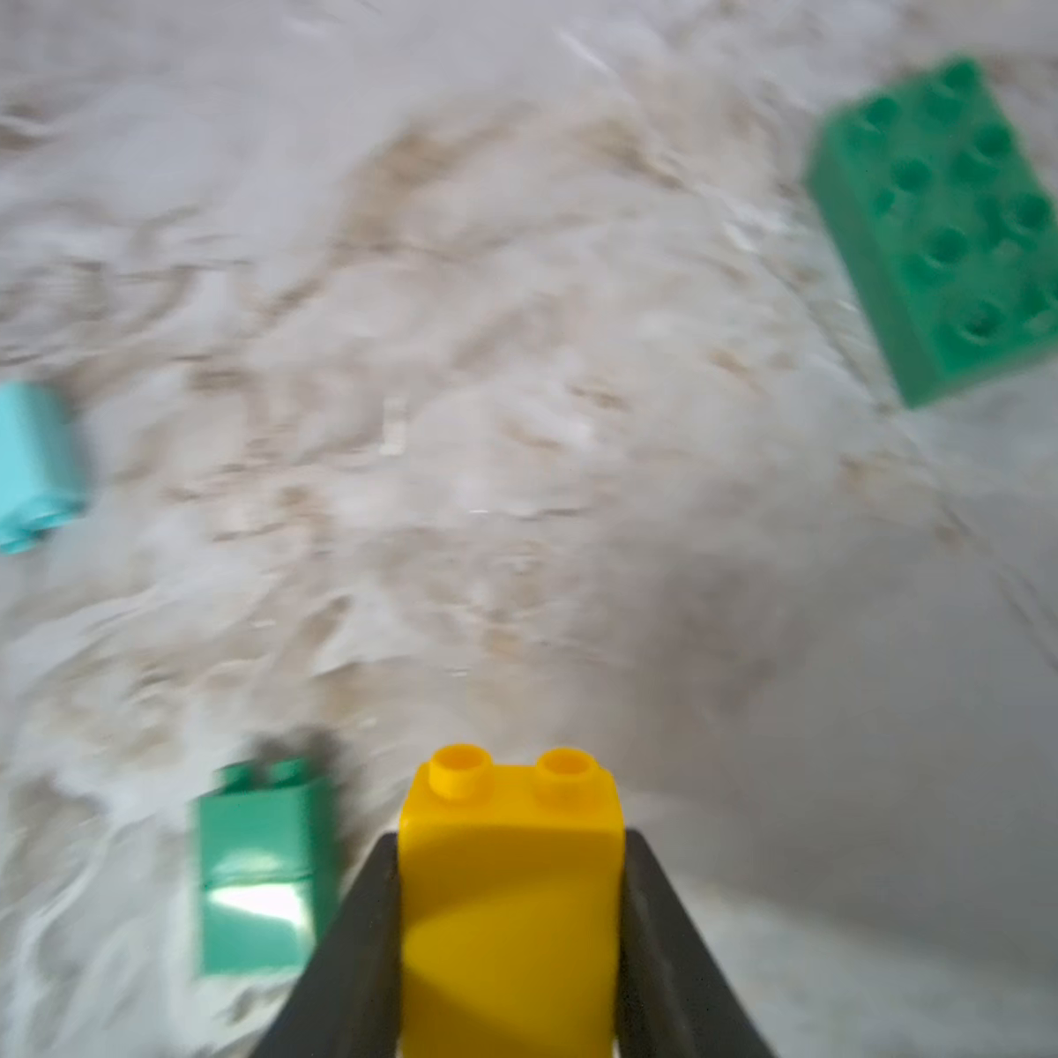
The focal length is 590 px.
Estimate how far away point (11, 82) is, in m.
0.224
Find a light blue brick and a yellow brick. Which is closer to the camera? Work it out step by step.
Light blue brick: pixel (8, 450), depth ≈ 17.8 cm
Yellow brick: pixel (508, 831), depth ≈ 7.5 cm
Comparison: 7.5 < 17.8
Answer: yellow brick
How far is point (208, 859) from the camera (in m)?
0.146
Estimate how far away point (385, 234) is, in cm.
17.7
